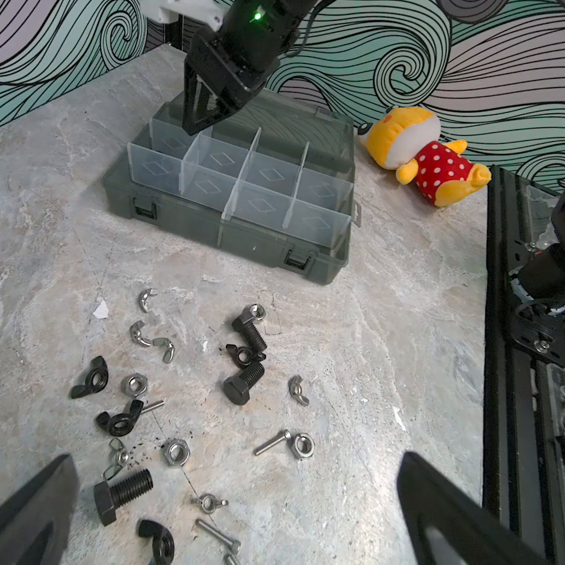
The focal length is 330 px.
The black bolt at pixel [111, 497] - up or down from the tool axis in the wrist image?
Down

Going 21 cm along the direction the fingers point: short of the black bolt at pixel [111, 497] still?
Nope

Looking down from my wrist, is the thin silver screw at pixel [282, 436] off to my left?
Nope

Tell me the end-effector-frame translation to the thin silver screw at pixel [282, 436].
Right by 3.9 cm / down by 17.0 cm / forward by 14.4 cm

